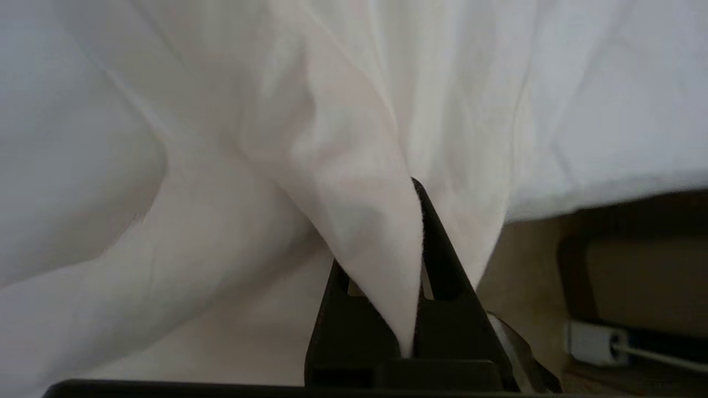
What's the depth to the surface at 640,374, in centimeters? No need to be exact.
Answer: about 106cm
